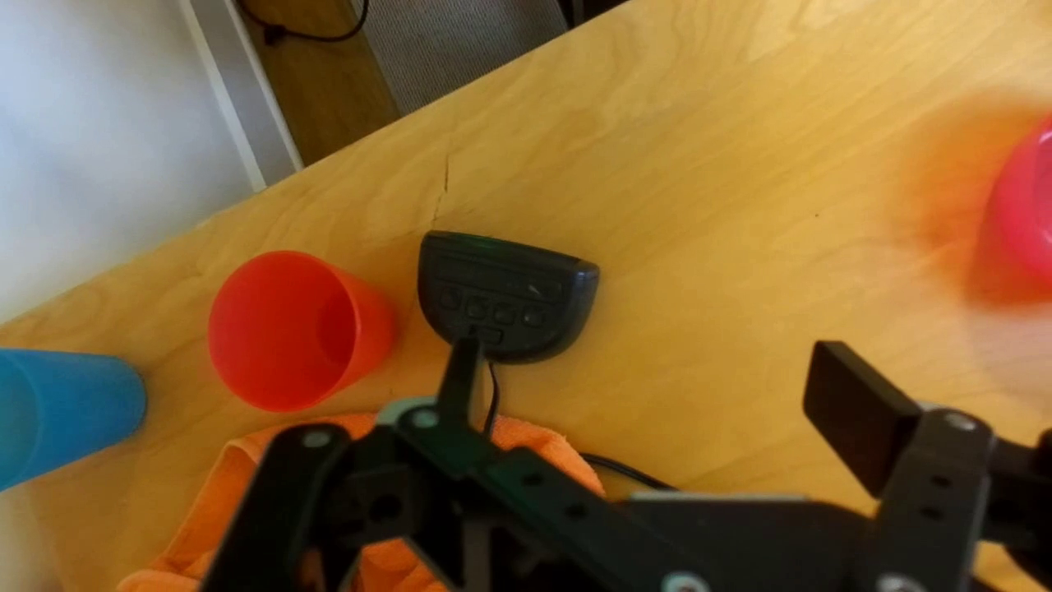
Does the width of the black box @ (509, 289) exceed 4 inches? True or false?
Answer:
false
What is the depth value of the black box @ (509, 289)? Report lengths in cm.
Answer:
That's 31.5 centimeters.
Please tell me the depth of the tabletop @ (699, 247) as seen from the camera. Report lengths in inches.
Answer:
The depth is 13.6 inches.
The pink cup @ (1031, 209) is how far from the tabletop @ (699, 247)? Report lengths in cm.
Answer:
Just about 15.9 centimeters.
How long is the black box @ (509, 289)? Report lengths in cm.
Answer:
Best guess, 9.3 centimeters.
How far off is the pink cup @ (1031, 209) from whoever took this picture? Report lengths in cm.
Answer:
Its depth is about 29.9 centimeters.
